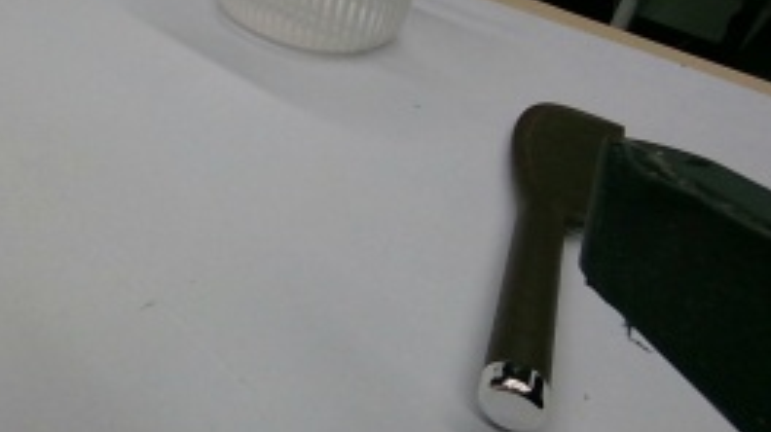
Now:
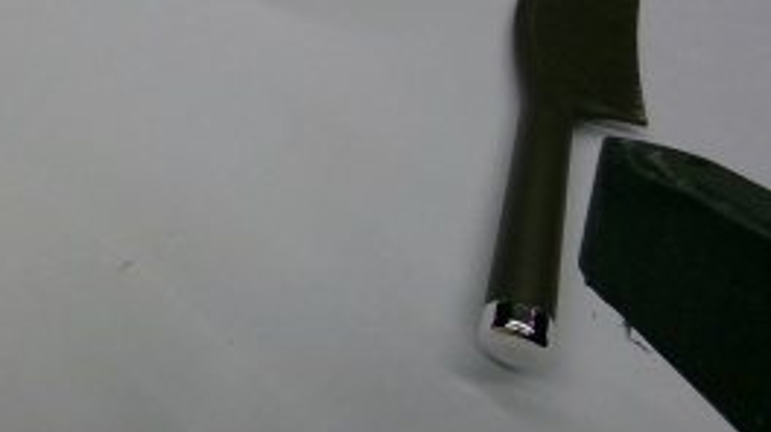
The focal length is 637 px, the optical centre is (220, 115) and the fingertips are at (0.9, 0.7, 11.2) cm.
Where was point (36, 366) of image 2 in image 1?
[54, 384]
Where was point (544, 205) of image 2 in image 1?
[539, 285]
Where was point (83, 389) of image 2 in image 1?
[98, 410]
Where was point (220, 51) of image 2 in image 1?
[245, 137]
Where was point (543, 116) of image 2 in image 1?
[537, 217]
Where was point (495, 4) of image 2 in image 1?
[493, 129]
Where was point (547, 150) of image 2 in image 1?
[541, 244]
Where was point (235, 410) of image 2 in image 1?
out of view
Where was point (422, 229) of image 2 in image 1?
[425, 302]
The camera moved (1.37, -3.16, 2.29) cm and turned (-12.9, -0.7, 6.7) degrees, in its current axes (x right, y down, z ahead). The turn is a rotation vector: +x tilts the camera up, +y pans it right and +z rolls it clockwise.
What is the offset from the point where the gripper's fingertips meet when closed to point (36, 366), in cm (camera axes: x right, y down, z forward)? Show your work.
Same point in image 1: (54, 384)
Lens distortion: small
With the camera's turn undone = (54, 384) rotated by (12.9, 0.7, -6.7) degrees = (95, 242)
Disparity in y = 242 - 366 = -124 px
Pixels from centre = 242 - 115 = 127 px
Depth = (focal length * move down - pixels from centre * move ahead) / disparity = (637 * (-3.16) - 127 * 2.29) / (-124) = (-2012.92 - 290.83) / (-124) = -2303.75 / (-124) = 18.6 cm
Right of the camera = (x - centre x) * depth / focal length = (36 - 220) * 18.6 / 637 = -5.4 cm
Down from the camera = (y - centre y) * depth / focal length = (366 - 115) * 18.6 / 637 = 7.3 cm
From the fingertips = (right, down, depth) - fingertips = (-5.4, 7.3, 18.6) - (0.9, 0.7, 11.2) = (-6.3, 6.6, 7.4) cm
Between the fingers? no
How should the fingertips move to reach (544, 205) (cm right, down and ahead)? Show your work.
Same point in image 1: (539, 285)
Lens distortion: small
With the camera's turn undone = (539, 285) rotated by (12.9, 0.7, -6.7) degrees = (549, 101)
Disparity in y = 101 - 205 = -104 px
Pixels from centre = 101 - 115 = -14 px
Depth = (focal length * move down - pixels from centre * move ahead) / disparity = (637 * (-3.16) - (-14) * 2.29) / (-104) = (-2012.92 - (-32.06)) / (-104) = -1980.86 / (-104) = 19.0 cm
Right of the camera = (x - centre x) * depth / focal length = (544 - 220) * 19.0 / 637 = 9.7 cm
Down from the camera = (y - centre y) * depth / focal length = (205 - 115) * 19.0 / 637 = 2.7 cm
From the fingertips = (right, down, depth) - fingertips = (9.7, 2.7, 19.0) - (0.9, 0.7, 11.2) = (8.8, 2.0, 7.8) cm
Between the fingers? no
